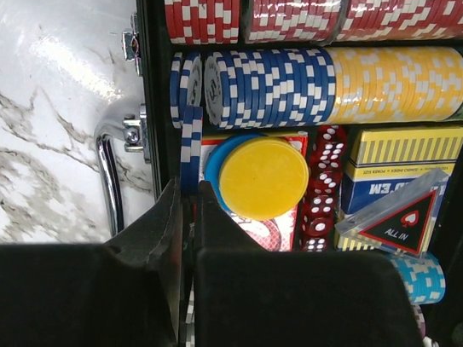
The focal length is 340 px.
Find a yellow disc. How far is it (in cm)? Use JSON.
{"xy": [263, 178], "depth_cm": 18.0}
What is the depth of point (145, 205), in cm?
23.1
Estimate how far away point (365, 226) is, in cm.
20.7
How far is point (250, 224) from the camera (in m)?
0.203
